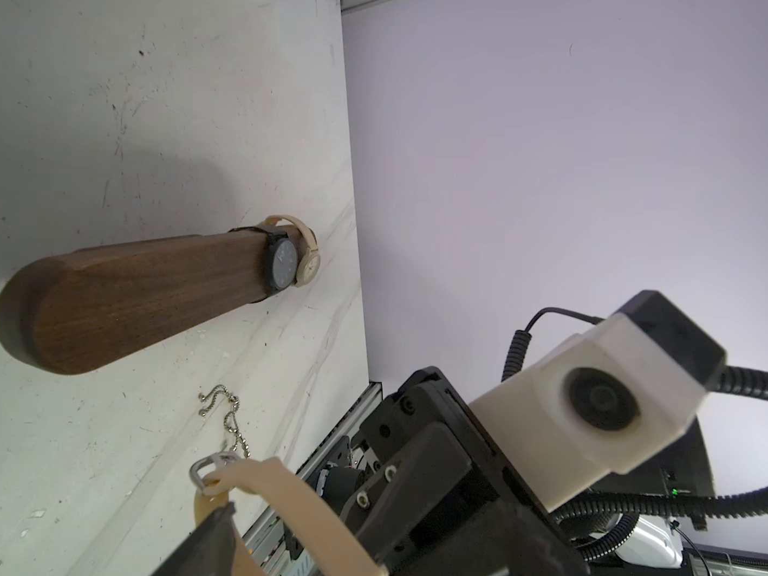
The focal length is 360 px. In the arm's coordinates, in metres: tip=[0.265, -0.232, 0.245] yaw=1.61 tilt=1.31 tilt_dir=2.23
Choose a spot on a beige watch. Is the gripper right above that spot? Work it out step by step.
Beige watch: at (291, 506)
Where the gripper would land: (306, 517)
Offset right in the picture ≈ 0.002 m
Offset up in the picture ≈ 0.002 m
Picture right, in the arm's axes = (cos(yaw), sin(yaw)) = (cos(1.61), sin(1.61)) = (-0.039, 0.999)
Picture up, in the arm's axes = (-sin(yaw), cos(yaw)) = (-0.999, -0.039)
Move = offset right · picture right + offset up · picture up = 0.002 · (-0.039, 0.999) + 0.002 · (-0.999, -0.039) = (-0.002, 0.002) m
Target = tip + move = (0.265, -0.232) + (-0.002, 0.002) = (0.263, -0.230) m
Distance to move = √((-0.002)² + 0.002²) = 0.003 m
Lined up (within 0.02 m)? 0.003 < 0.02, so yes
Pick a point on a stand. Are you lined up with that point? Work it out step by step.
Stand: at (134, 304)
Where the gripper would land: (306, 517)
Offset right in the picture ≈ 0.039 m, after correcting for the viewing angle (in raw pixels, the point is left of the landing spot)
Offset up in the picture ≈ 0.070 m
Picture right, in the arm's axes = (cos(yaw), sin(yaw)) = (cos(1.61), sin(1.61)) = (-0.039, 0.999)
Picture up, in the arm's axes = (-sin(yaw), cos(yaw)) = (-0.999, -0.039)
Move = offset right · picture right + offset up · picture up = 0.039 · (-0.039, 0.999) + 0.070 · (-0.999, -0.039) = (-0.071, 0.036) m
Target = tip + move = (0.265, -0.232) + (-0.071, 0.036) = (0.194, -0.196) m
Distance to move = √((-0.071)² + 0.036²) = 0.080 m
Lined up (within 0.02 m)? 0.080 ≥ 0.02, so no
